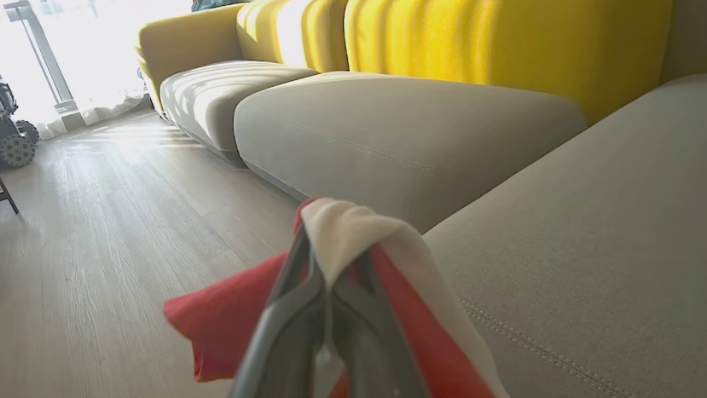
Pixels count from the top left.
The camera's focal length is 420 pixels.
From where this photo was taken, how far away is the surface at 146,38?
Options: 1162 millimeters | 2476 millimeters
2476 millimeters
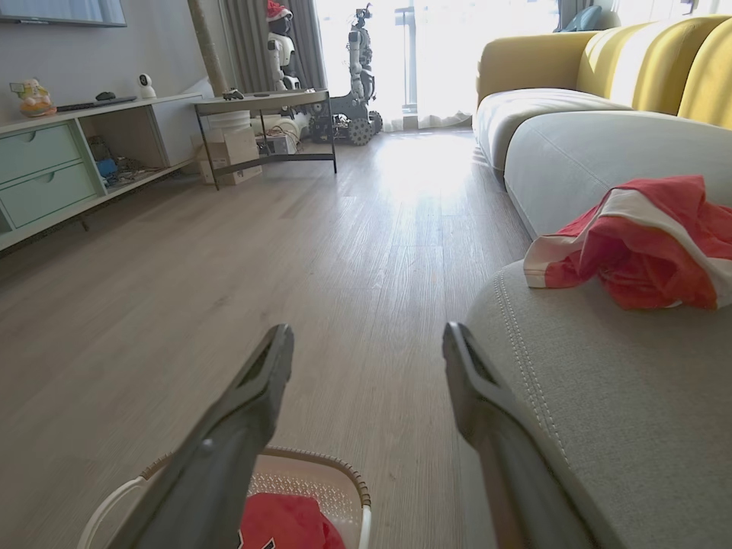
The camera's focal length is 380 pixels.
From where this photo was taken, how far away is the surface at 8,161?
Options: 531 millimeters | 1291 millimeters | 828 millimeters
1291 millimeters
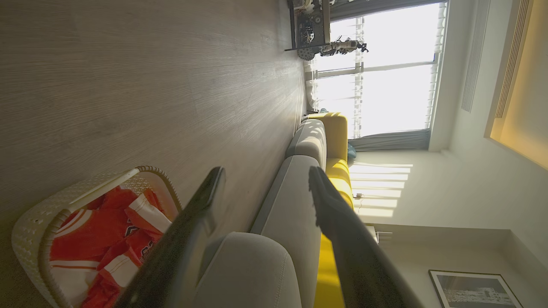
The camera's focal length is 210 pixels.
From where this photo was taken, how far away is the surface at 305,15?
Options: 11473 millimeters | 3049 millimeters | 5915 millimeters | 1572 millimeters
3049 millimeters
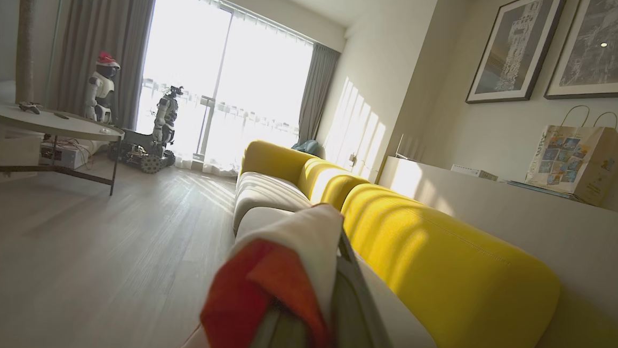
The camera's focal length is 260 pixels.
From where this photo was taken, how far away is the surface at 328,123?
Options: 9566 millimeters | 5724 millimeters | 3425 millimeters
3425 millimeters
